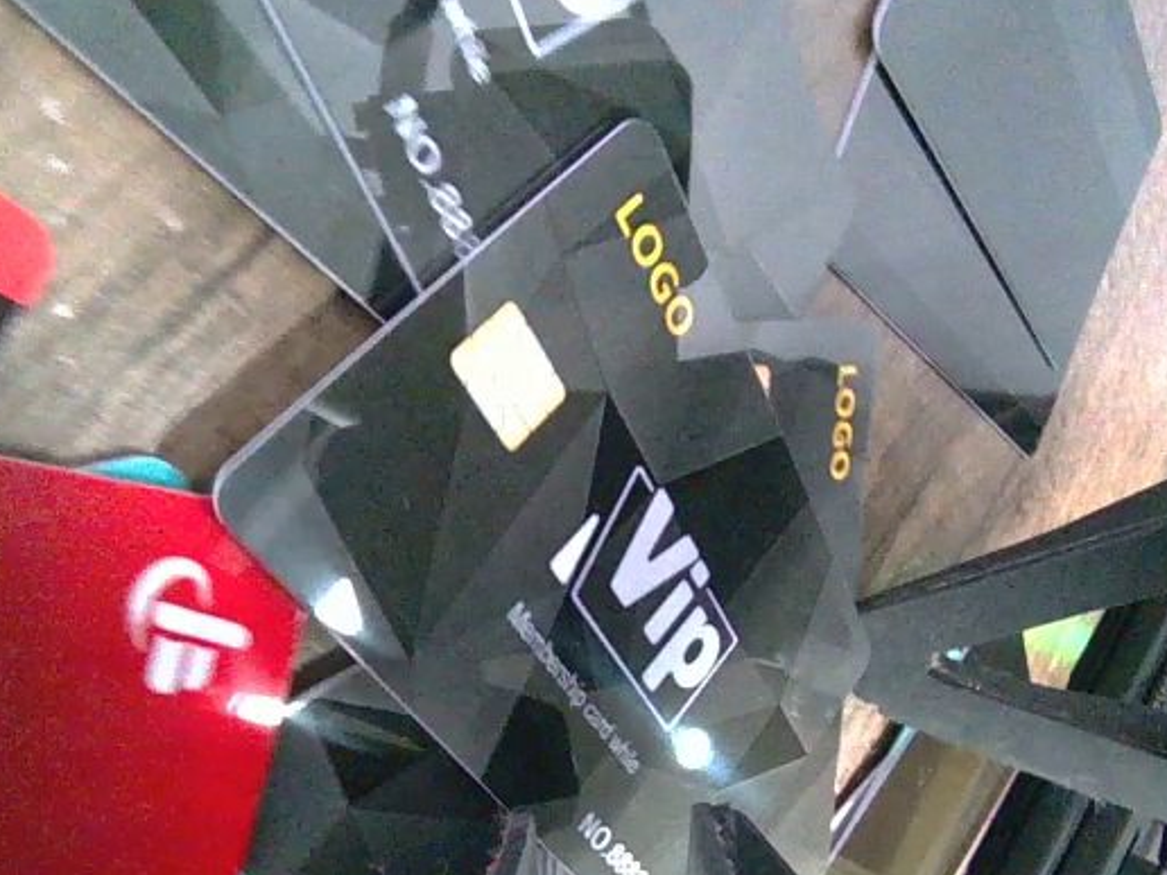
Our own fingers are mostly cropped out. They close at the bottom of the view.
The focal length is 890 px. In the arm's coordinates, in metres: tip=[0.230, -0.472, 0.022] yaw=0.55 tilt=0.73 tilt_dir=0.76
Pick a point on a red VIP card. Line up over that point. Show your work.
Red VIP card: pixel (84, 647)
Going straight down, the gripper lands at: (582, 841)
Gap right in the image: about -0.043 m
Gap up in the image: about 0.035 m
Image right, in the arm's axes = (cos(yaw), sin(yaw)) = (cos(0.55), sin(0.55)) = (0.853, 0.523)
Image up, in the arm's axes = (-sin(yaw), cos(yaw)) = (-0.523, 0.853)
Move = gap right * image right + gap up * image up = -0.043 * (0.853, 0.523) + 0.035 * (-0.523, 0.853) = (-0.055, 0.007) m
New position = tip + move = (0.230, -0.472) + (-0.055, 0.007) = (0.175, -0.465) m
Length of the move = sqrt((-0.055)^2 + 0.007^2) = 0.055 m
Already lined up (within 0.02 m)? 0.055 >= 0.02, so no
